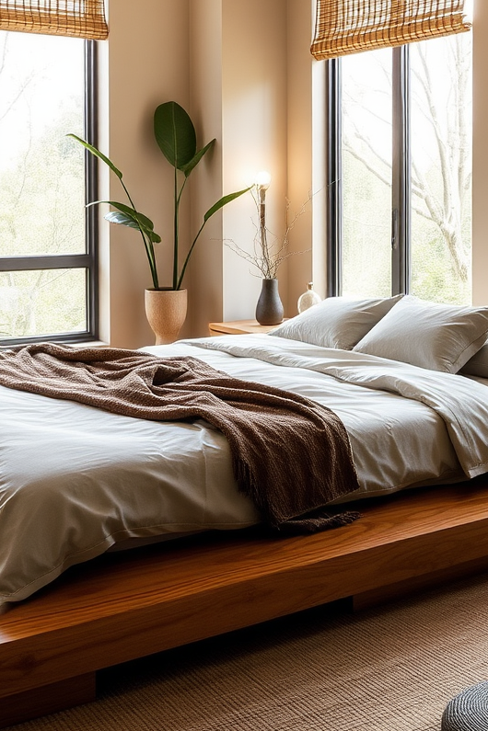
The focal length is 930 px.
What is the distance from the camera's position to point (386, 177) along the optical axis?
540cm

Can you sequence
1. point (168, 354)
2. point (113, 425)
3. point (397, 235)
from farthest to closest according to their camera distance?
point (397, 235) > point (168, 354) > point (113, 425)

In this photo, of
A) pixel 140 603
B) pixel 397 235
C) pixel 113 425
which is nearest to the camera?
pixel 140 603

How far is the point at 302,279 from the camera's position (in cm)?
594

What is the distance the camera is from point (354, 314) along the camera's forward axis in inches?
163

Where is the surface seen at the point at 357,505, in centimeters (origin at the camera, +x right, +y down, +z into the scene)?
(35, 42, 293)

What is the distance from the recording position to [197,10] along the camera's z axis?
18.7 ft

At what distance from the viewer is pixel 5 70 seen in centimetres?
537

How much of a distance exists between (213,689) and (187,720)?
0.48 ft

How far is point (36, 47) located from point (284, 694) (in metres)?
4.36

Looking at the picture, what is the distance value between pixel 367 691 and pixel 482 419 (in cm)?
114

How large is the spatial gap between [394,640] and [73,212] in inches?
152

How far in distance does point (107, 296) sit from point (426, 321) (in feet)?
8.47

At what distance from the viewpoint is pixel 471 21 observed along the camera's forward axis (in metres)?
4.60

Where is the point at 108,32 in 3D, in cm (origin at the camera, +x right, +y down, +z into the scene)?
(-83, -202, 546)

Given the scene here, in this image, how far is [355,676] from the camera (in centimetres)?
238

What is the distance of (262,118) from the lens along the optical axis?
5775 millimetres

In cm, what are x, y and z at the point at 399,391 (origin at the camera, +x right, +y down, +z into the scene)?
(53, 8, 323)

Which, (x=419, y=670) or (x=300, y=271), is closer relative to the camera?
(x=419, y=670)

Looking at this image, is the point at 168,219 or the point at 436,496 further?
the point at 168,219

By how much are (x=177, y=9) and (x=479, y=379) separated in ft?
11.0

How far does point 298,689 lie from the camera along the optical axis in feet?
7.61

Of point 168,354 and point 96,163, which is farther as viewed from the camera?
point 96,163
